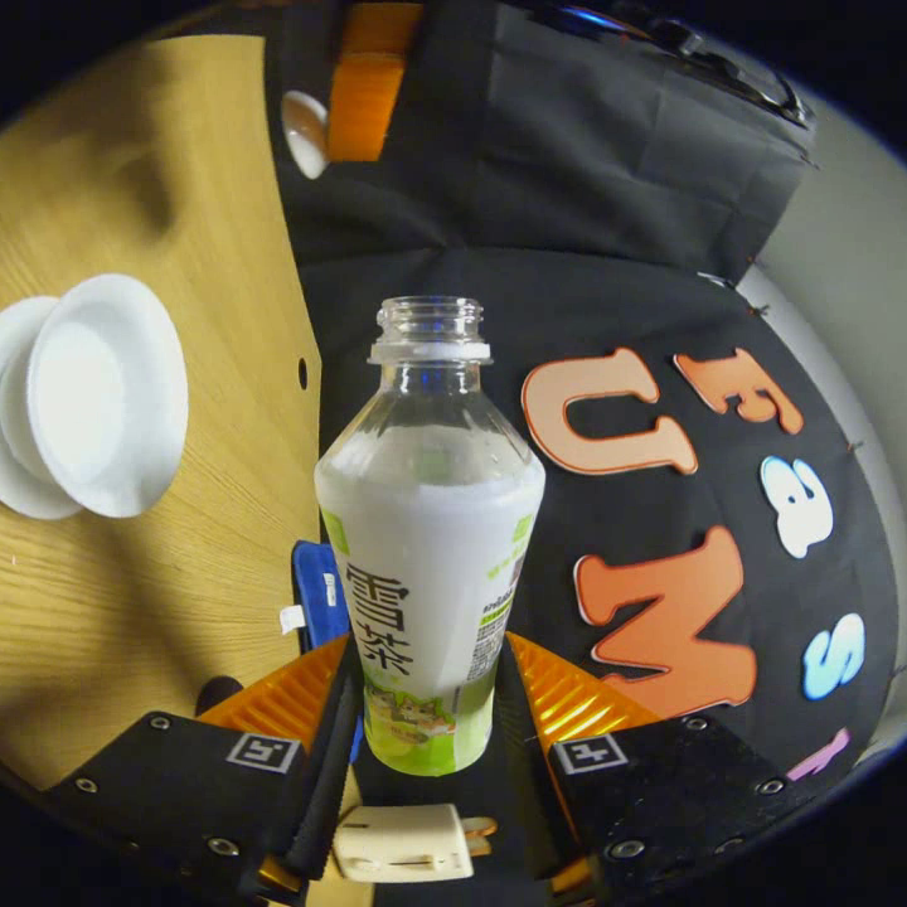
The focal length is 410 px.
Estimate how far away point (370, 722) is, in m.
0.13
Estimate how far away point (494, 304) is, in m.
0.77
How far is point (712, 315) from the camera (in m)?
0.85
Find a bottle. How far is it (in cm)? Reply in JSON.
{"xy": [431, 476], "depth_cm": 8.2}
